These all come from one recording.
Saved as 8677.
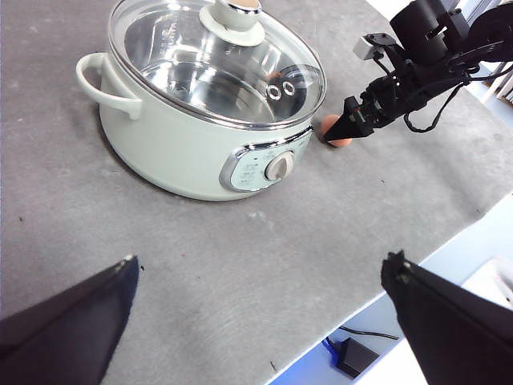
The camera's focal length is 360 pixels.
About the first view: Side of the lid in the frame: left.
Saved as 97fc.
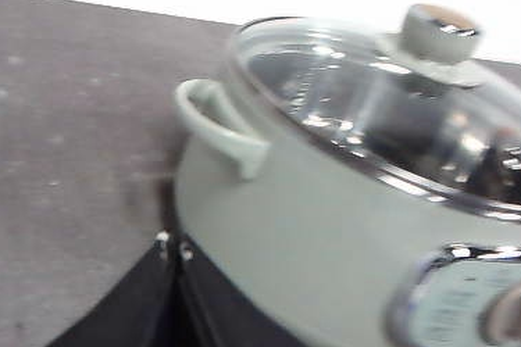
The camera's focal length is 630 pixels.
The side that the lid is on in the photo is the right.
